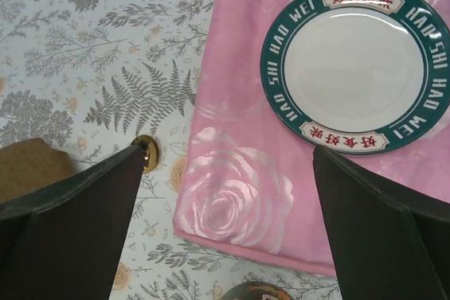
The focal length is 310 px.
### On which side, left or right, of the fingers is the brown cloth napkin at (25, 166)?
Left

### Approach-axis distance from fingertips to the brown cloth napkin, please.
0.102m

